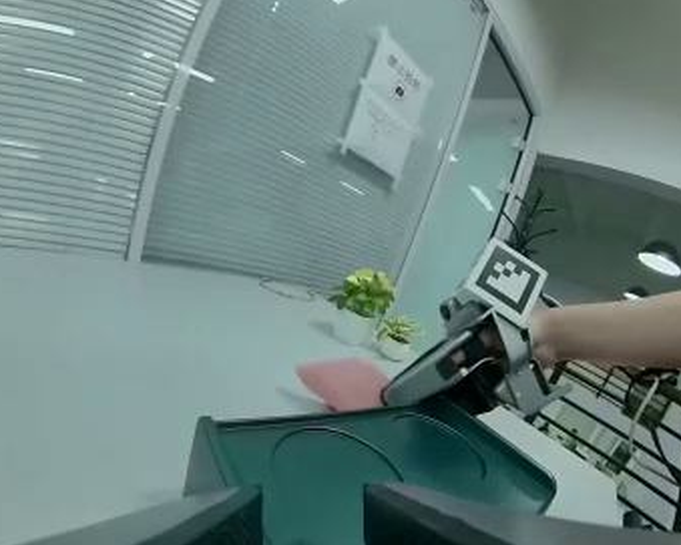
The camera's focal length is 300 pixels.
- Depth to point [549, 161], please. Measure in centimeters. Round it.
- 207 centimeters
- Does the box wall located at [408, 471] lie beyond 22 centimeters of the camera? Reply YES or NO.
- NO
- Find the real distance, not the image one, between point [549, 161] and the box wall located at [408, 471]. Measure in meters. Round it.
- 2.63 meters
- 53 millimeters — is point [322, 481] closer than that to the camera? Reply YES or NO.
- NO
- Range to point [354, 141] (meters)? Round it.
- 1.04 meters
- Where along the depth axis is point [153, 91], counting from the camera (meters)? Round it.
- 0.62 meters
